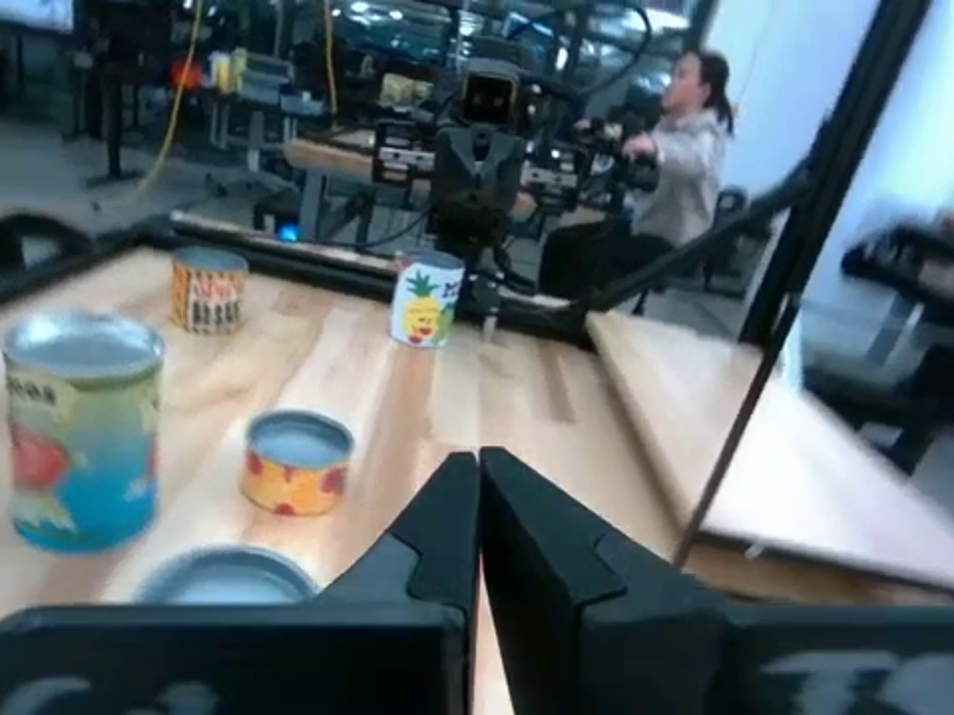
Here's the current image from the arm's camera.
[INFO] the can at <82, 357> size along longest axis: 12 cm
